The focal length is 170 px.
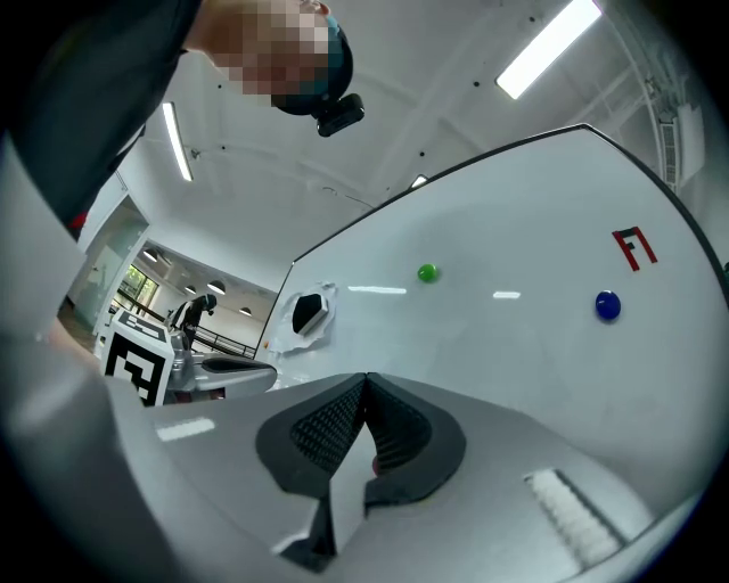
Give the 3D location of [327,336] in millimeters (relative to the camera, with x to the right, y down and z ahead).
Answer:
(-88, 108, 364)

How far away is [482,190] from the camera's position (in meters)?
0.26

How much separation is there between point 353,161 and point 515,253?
8.774 feet

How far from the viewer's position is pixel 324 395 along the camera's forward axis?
0.07m

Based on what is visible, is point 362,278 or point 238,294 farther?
point 238,294

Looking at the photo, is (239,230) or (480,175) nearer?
(480,175)

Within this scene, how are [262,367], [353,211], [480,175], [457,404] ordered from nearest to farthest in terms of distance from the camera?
[457,404], [262,367], [480,175], [353,211]

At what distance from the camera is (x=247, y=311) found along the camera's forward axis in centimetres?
417.5

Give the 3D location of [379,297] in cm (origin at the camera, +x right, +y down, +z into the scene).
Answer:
(2.2, 1.9, 31.3)

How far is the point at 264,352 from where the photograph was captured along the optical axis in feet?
1.92

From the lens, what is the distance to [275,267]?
10.419 ft

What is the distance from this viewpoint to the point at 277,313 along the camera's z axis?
0.67m

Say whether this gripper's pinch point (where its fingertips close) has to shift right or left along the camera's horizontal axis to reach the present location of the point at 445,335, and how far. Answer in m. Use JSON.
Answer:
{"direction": "right", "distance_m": 0.104}

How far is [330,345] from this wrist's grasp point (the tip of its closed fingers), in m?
0.25

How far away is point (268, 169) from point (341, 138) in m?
1.36

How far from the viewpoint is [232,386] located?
138 millimetres

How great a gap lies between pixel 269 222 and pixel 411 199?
150.52 inches

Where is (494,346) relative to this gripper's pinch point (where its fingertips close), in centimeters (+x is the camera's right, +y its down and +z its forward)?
(14.3, 1.1, 4.8)

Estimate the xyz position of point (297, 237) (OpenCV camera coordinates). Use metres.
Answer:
(-1.498, -1.072, 3.456)

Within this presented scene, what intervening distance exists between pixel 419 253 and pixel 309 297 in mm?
289

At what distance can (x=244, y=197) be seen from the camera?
111.78 inches

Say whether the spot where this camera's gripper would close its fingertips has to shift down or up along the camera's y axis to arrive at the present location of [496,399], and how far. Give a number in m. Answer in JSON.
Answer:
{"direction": "down", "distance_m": 0.057}

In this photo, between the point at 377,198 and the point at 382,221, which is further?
the point at 377,198

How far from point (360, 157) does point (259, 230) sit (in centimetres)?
260.5

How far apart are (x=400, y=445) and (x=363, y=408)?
36 mm

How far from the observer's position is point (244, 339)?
4.08 meters

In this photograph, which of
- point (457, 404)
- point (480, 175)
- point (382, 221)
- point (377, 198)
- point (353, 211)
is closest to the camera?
point (457, 404)
